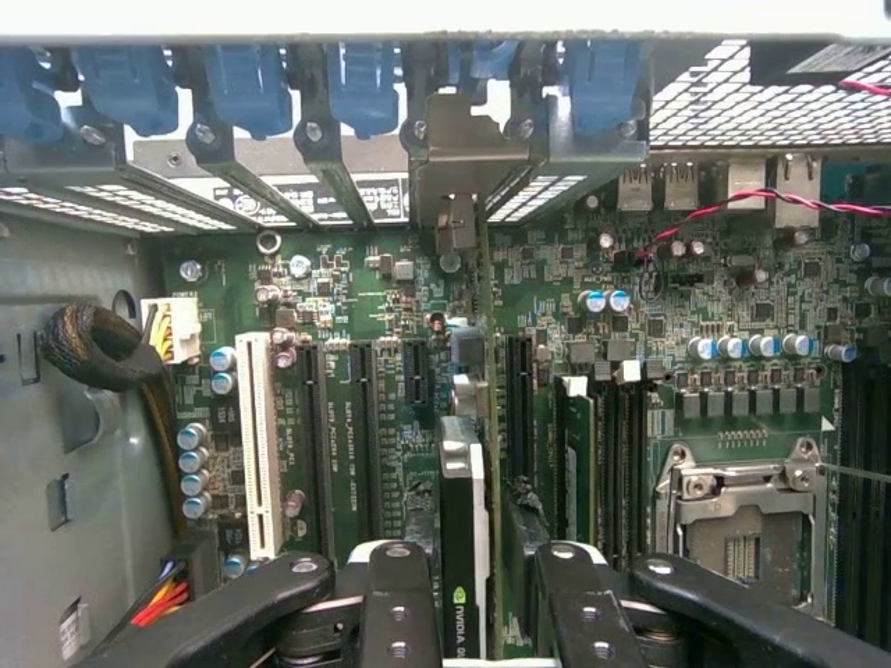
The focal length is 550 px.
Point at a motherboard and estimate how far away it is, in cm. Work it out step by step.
Location: (635, 386)
Edge pixels: (180, 463), (843, 383)
Size in pixels = sqrt((843 - 180)**2 + (463 - 383)**2) = 668 px
Actual size ~ 27.3 cm
Distance from the camera = focal length * actual size / size in pixels = 550 * 27.3 / 668 = 22.5 cm
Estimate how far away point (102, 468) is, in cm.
17.7
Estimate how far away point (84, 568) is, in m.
0.17
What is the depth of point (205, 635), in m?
0.08
